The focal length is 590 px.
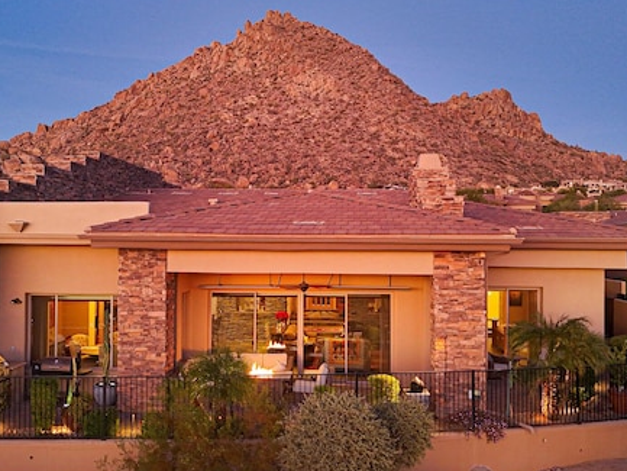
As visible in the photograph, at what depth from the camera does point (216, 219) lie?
12.4 m

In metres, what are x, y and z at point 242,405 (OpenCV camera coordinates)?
(-1.13, 2.69, 9.34)

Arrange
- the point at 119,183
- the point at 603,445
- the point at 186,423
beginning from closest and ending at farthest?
the point at 186,423, the point at 603,445, the point at 119,183

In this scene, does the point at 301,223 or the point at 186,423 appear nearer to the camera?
the point at 186,423

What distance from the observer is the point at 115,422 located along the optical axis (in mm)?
10238

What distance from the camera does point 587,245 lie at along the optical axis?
13990mm

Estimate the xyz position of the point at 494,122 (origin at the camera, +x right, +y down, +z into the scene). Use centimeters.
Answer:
(2357, -1474, 7735)

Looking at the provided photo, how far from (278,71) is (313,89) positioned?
7648mm

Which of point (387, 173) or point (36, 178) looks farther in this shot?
point (387, 173)

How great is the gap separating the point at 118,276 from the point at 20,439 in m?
4.14

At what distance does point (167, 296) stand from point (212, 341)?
239 centimetres

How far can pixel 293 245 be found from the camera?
11892 mm

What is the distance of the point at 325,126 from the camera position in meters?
64.3

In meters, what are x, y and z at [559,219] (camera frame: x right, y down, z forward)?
(6.43, -0.42, 15.54)

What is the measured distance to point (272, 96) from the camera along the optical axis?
71243 millimetres

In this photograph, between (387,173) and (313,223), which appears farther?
(387,173)

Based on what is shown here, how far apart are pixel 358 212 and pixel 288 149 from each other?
47477 millimetres

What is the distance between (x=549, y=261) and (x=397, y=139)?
4915 cm

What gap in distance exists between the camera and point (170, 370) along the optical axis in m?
12.2

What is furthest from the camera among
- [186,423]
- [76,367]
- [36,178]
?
[36,178]

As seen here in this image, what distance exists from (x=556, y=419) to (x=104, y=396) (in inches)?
328

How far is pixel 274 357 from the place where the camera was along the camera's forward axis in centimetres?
1329

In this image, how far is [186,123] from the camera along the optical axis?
65477 mm
